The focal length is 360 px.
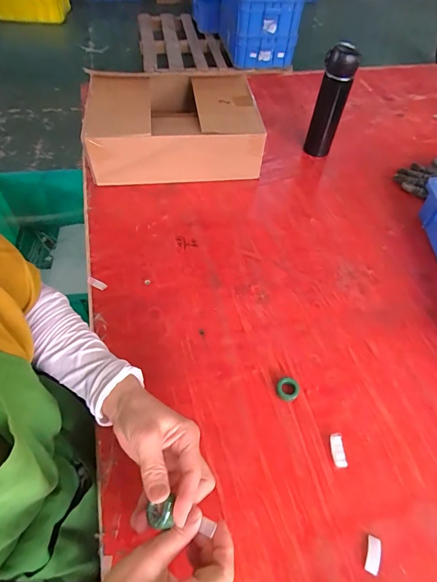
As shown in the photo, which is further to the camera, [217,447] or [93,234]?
[93,234]

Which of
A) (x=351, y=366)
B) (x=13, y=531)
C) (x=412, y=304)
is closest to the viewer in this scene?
(x=13, y=531)

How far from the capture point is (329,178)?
77.7 centimetres

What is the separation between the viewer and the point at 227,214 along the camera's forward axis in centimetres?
69.7

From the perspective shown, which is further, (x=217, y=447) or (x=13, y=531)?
(x=217, y=447)

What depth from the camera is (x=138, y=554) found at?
29.6 centimetres

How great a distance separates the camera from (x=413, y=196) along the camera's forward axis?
30.31 inches

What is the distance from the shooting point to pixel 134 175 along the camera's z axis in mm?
718

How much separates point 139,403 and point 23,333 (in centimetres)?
14.0

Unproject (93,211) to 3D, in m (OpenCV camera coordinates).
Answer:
(-0.234, -0.150, 0.671)

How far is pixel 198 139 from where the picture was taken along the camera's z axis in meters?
0.672

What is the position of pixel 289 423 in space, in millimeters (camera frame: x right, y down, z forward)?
(93, 175, 472)

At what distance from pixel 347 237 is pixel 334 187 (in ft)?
0.463

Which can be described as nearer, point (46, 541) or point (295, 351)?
point (46, 541)

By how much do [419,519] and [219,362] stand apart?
0.302 meters

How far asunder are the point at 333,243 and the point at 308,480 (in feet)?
1.346

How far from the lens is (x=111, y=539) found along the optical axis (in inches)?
15.42

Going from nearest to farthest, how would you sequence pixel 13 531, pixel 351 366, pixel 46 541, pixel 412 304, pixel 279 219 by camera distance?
1. pixel 13 531
2. pixel 46 541
3. pixel 351 366
4. pixel 412 304
5. pixel 279 219

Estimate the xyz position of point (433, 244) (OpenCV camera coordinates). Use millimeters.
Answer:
(394, -85, 657)

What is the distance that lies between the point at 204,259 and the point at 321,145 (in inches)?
16.32

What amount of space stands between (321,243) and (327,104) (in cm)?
31.1

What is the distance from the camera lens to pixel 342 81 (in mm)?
701

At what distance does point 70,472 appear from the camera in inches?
18.07
